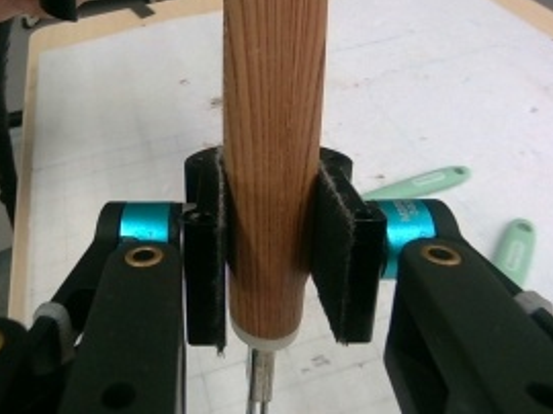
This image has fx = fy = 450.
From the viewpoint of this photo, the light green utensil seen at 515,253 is 10in away.
